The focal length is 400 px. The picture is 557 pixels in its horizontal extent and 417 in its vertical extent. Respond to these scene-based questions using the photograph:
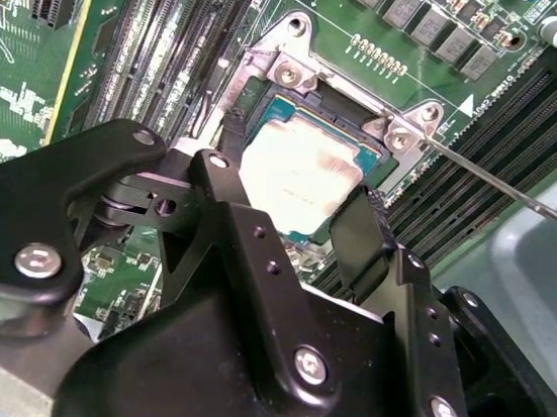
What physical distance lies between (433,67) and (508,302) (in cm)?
9.6

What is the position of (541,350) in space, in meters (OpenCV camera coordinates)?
(0.091, 0.049, 0.141)

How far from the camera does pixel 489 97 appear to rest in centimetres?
13.8

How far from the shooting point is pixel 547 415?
0.08m

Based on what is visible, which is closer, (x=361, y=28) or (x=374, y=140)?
(x=361, y=28)

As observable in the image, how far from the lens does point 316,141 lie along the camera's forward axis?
0.463ft

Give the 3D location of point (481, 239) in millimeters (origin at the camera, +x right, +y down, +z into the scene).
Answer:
(89, 14, 178)

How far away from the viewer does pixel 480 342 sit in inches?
3.96

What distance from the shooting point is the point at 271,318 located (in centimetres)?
6.6

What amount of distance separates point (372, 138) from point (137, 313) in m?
0.15

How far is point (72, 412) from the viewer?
0.05 metres

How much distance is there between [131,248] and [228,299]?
0.415ft

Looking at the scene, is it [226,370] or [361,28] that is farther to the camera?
[361,28]

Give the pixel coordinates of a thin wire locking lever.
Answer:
[509,187]

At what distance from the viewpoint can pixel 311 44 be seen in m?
0.13

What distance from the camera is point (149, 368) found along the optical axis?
57 millimetres

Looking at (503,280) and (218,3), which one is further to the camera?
(503,280)

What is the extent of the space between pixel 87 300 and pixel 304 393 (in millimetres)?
188
